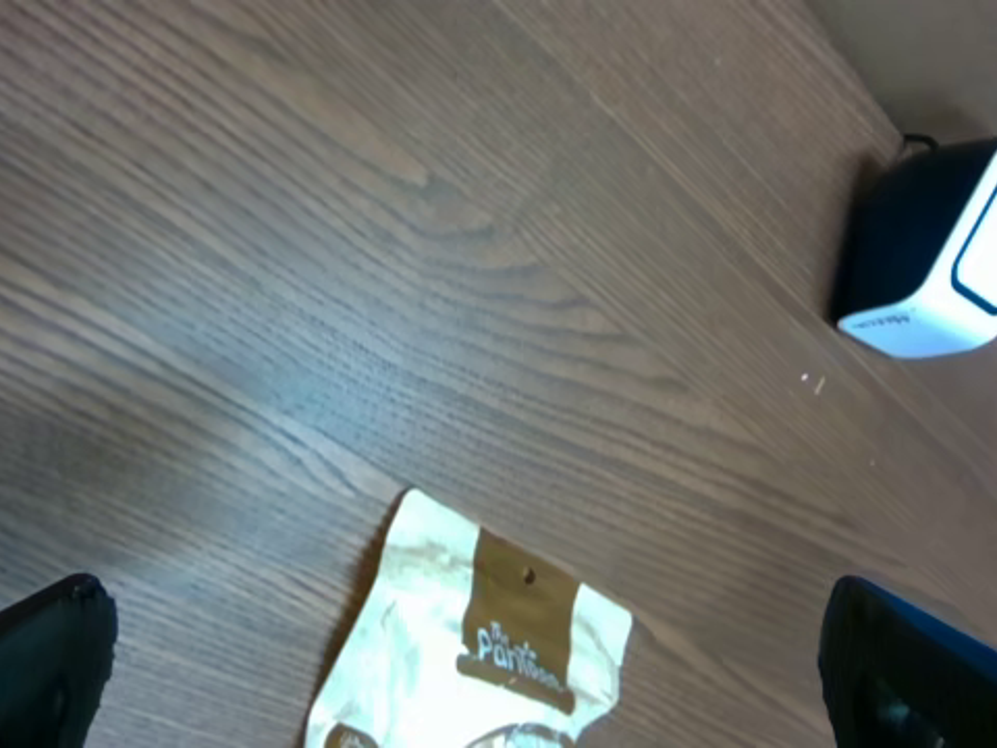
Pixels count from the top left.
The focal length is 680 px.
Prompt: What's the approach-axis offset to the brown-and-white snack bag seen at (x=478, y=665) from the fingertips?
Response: The gripper's remaining advance to be level with the brown-and-white snack bag seen at (x=478, y=665) is 0.139 m.

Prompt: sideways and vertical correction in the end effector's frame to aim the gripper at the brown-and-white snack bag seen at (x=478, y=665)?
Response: To center the brown-and-white snack bag seen at (x=478, y=665) on the tool axis, the gripper moves 0.009 m to the right and 0.173 m down.

